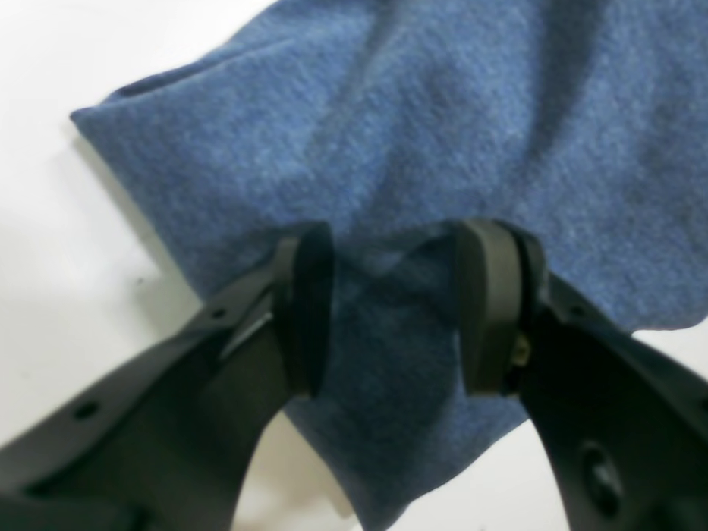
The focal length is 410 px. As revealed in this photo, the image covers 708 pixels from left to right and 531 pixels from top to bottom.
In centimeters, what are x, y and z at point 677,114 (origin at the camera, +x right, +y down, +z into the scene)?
(10.9, -5.1, 12.7)

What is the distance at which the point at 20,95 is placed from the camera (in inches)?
5.51

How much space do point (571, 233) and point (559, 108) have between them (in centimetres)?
3.9

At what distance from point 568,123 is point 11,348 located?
0.605 feet

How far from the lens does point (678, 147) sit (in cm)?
12.7

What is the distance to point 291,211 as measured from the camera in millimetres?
117

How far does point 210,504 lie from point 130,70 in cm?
13.0

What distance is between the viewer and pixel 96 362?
138 millimetres

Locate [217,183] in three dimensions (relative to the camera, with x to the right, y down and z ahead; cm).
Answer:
(-3.5, -2.2, 11.4)

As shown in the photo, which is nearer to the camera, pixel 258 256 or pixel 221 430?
pixel 221 430

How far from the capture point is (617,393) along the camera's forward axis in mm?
62

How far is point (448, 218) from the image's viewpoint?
0.388 ft

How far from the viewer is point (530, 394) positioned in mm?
87

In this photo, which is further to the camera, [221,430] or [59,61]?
[59,61]

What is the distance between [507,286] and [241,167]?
75 millimetres

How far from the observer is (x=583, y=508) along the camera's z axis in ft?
0.231

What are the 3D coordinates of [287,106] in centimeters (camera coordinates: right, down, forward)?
(-1.8, -4.4, 11.8)

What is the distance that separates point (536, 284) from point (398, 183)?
0.053 metres

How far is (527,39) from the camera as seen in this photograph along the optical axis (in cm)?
12.2

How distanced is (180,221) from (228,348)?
51 millimetres
